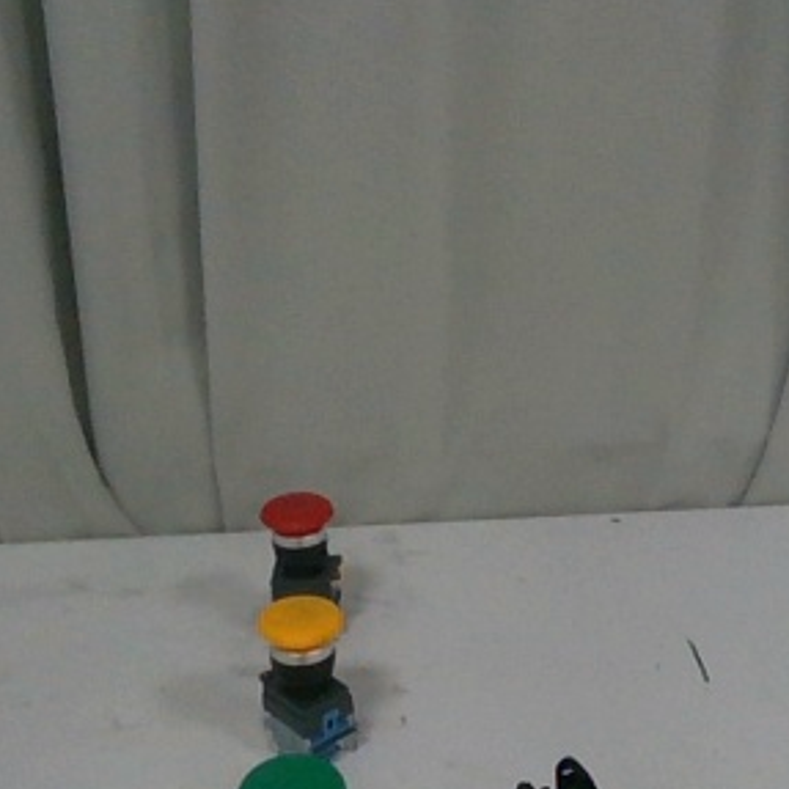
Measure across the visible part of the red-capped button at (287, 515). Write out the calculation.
True span ≈ 3.7 cm
Edge pixels: (259, 515), (331, 515)
Span in pixels = 331 − 259 = 72 px
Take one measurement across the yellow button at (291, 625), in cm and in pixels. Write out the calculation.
True span ≈ 3.5 cm
Edge pixels: (259, 625), (342, 625)
Span in pixels = 342 − 259 = 83 px
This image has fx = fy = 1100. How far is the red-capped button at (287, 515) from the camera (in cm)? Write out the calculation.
Depth = focal length × true span / span in pixels = 1100 × 3.7 / 72 = 56.5 cm
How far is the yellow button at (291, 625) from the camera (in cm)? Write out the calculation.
Depth = focal length × true span / span in pixels = 1100 × 3.5 / 83 = 46.4 cm
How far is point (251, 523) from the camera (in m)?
0.693
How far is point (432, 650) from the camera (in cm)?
58.2
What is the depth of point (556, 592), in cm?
63.1
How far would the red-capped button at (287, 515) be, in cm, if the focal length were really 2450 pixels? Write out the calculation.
Depth = focal length × true span / span in pixels = 2450 × 3.7 / 72 = 125.9 cm
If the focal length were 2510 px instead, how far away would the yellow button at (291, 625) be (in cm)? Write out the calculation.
Depth = focal length × true span / span in pixels = 2510 × 3.5 / 83 = 105.8 cm
